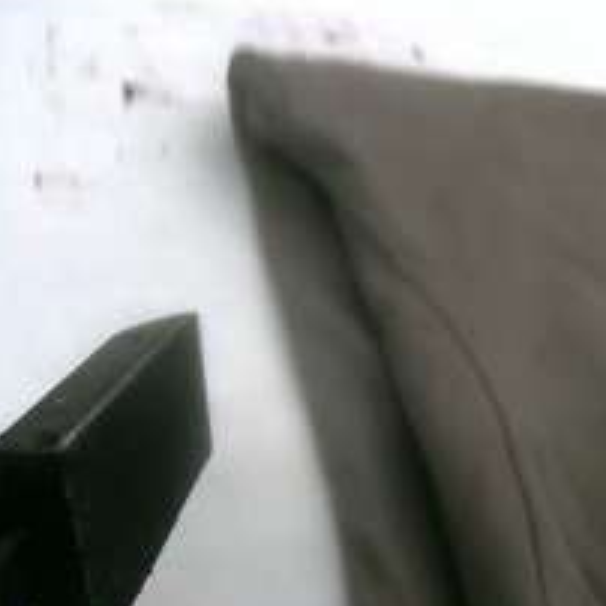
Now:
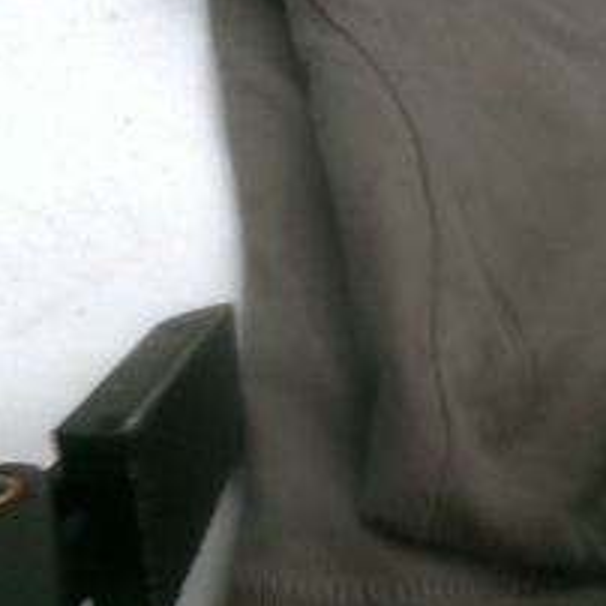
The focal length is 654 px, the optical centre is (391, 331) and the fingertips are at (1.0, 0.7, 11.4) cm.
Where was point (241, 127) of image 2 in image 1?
[315, 377]
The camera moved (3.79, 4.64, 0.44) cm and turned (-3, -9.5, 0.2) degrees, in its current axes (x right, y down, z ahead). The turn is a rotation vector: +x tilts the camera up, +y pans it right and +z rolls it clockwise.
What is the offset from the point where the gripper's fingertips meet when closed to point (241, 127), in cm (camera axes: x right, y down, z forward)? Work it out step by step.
In image 1: (315, 377)
Lens distortion: small
With the camera's turn undone = (315, 377) rotated by (3, 9.5, -0.2) degrees = (424, 343)
Parallax in y = 343 - 127 = 216 px
Pixels from centre = 343 - 331 = 12 px
Depth = (focal length × move down - pixels from centre × move ahead) / parallax = (654 × 4.64 - 12 × 0.44) / 216 = (3034.56 - 5.28) / 216 = 3029.28 / 216 = 14.0 cm
Right of the camera = (x - centre x) × depth / focal length = (241 - 391) × 14.0 / 654 = -3.2 cm
Down from the camera = (y - centre y) × depth / focal length = (127 - 331) × 14.0 / 654 = -4.4 cm
Offset = (right, down, depth) - fingertips = (-3.2, -4.4, 14.0) - (1.0, 0.7, 11.4) = (-4.2, -5.1, 2.6) cm
If I closed now, would that point be between the fingertips? no
